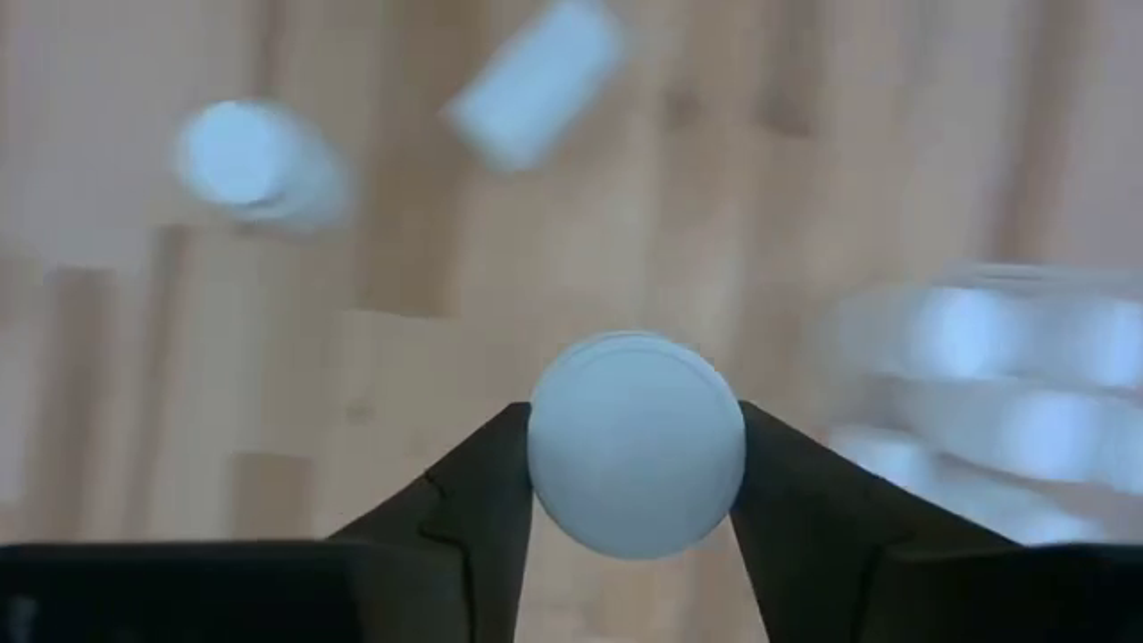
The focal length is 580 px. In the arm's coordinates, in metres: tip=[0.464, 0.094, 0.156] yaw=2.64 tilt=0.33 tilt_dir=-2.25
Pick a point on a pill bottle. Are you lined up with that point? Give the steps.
Pill bottle: at (636, 443)
Spot straight below the gripper: (629, 424)
Gap right in the image ≈ -0.001 m
Gap up in the image ≈ 0.000 m
Image right, in the arm's axes = (cos(yaw), sin(yaw)) = (cos(2.64), sin(2.64)) = (-0.877, 0.481)
Image up, in the arm's axes = (-sin(yaw), cos(yaw)) = (-0.481, -0.877)
Move = gap right × image right + gap up × image up = -0.001 × (-0.877, 0.481) + 0.000 × (-0.481, -0.877) = (0.001, 0.000) m
New position = tip + move = (0.464, 0.094) + (0.001, 0.000) = (0.465, 0.094) m
Distance to move = √(0.001² + 0.000²) = 0.001 m
Lined up (within 0.02 m)? 0.001 < 0.02, so yes
